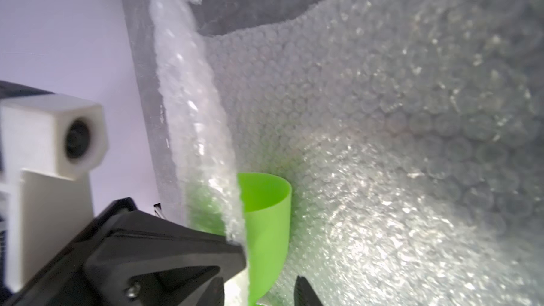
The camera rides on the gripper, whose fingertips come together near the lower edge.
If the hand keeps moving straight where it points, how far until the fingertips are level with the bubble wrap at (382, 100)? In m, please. about 0.057 meters
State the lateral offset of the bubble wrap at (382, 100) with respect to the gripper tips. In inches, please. right 2.7 inches
